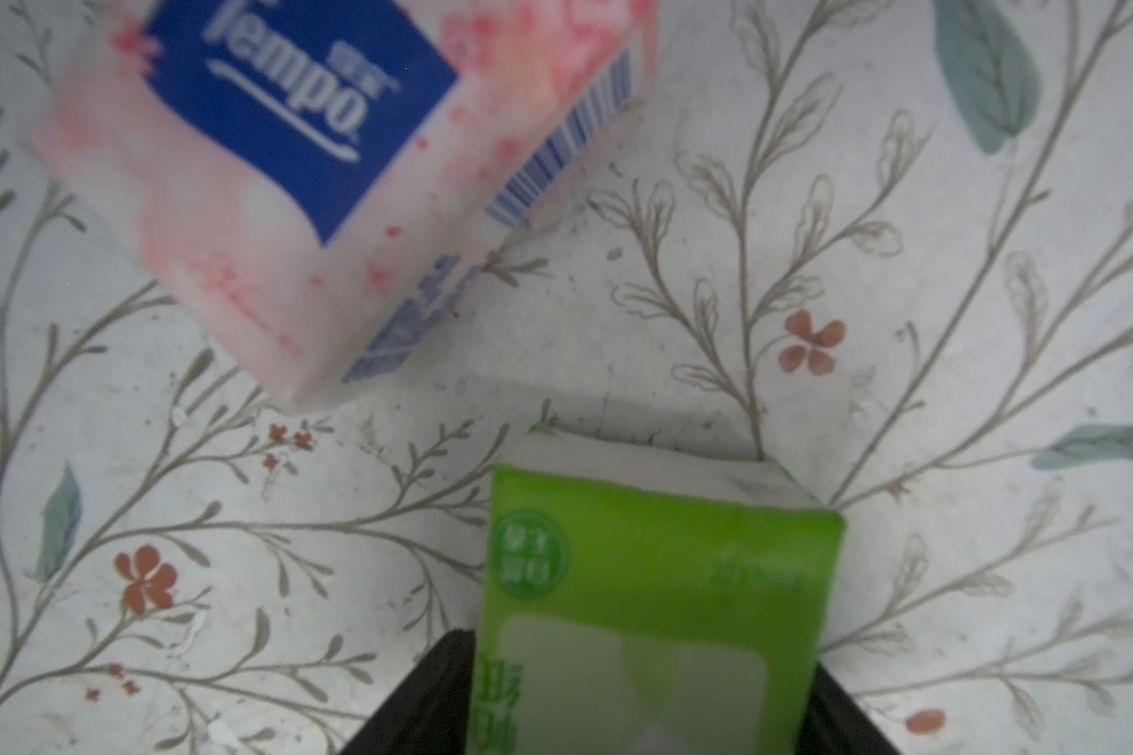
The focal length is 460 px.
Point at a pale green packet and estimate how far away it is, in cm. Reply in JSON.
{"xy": [662, 560], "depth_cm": 6.6}
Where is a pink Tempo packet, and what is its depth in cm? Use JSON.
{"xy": [314, 150], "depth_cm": 6.2}
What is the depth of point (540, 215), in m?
0.092
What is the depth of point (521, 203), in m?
0.078
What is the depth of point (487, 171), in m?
0.066
